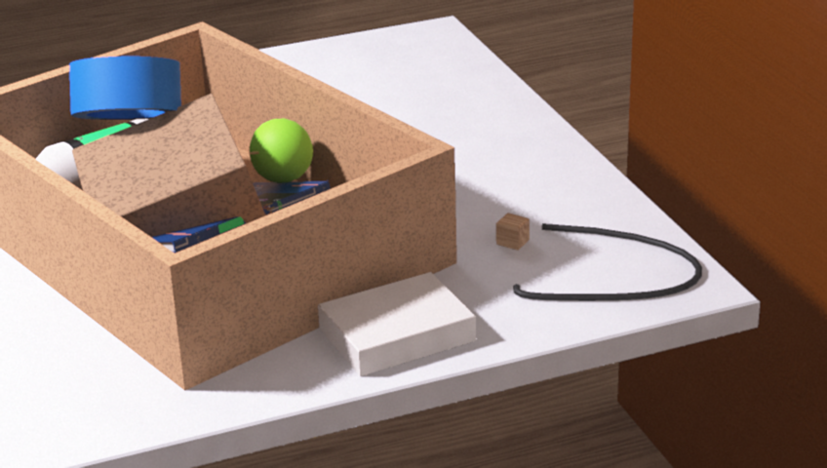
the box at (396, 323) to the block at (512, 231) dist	0.19 m
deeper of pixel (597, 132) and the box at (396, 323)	Pixel (597, 132)
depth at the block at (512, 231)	1.53 m
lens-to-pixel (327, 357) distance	1.39 m
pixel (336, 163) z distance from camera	1.60 m
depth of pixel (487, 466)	2.33 m
